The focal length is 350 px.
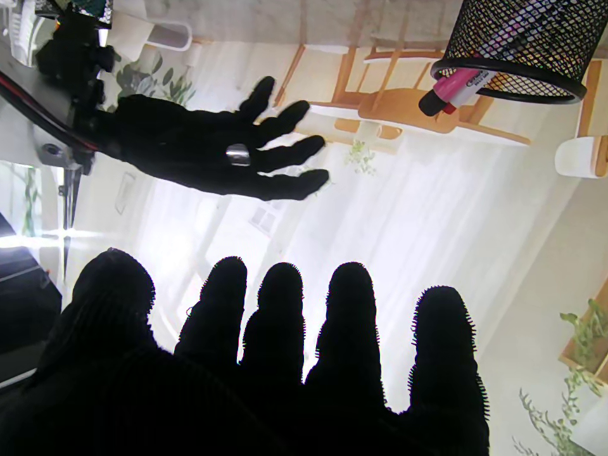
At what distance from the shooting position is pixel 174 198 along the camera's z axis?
0.960m

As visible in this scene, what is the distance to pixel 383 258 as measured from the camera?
551 millimetres

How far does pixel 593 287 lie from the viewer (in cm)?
40.9

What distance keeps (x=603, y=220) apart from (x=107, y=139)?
1.679ft

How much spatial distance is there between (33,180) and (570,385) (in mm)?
1954

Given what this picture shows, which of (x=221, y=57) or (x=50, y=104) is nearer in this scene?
(x=50, y=104)

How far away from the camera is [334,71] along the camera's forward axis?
27.06 inches

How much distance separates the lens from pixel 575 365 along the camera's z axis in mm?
409

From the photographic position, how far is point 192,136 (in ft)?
0.896

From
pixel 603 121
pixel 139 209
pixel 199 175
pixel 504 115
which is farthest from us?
pixel 139 209

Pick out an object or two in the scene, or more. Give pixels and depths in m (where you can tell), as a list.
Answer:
- pink marker (451, 89): 0.265 m
- black mesh pen cup (519, 44)

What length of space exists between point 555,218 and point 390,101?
0.963 ft

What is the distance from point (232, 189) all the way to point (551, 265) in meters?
0.385

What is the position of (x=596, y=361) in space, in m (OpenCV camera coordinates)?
(0.313, 0.144, 0.400)

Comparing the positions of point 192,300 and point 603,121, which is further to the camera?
point 192,300

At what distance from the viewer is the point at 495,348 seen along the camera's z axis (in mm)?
453

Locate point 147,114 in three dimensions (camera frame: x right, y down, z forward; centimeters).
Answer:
(-12.6, -9.1, 26.7)

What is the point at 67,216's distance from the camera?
4.272 feet
